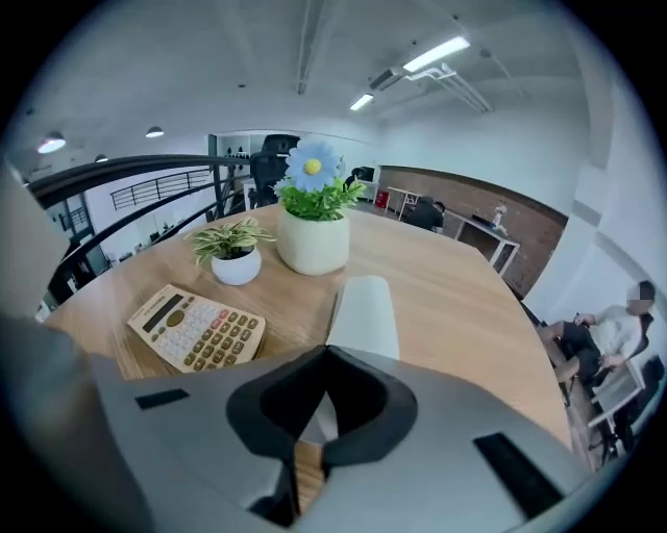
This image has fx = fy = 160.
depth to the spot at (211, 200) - 11 feet.
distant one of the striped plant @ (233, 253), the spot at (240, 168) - The spot at (240, 168).
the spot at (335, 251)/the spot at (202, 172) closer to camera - The spot at (335, 251).
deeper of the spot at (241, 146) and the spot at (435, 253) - The spot at (241, 146).
